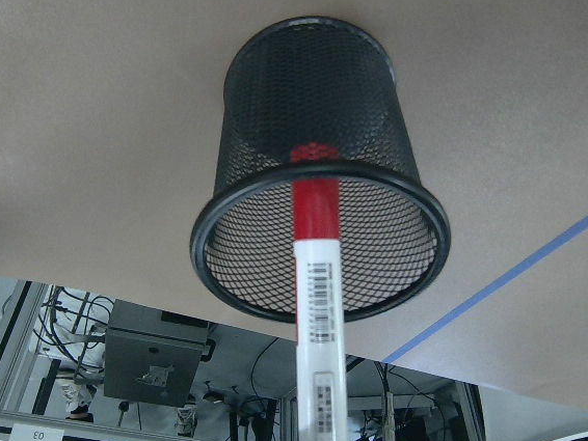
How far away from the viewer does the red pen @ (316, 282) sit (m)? 0.143 m
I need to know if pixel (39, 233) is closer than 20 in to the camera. yes
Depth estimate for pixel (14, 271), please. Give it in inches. 13.7 in
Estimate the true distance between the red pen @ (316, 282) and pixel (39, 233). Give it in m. 0.249 m
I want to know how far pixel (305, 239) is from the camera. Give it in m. 0.146 m
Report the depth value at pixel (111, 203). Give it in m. 0.298 m
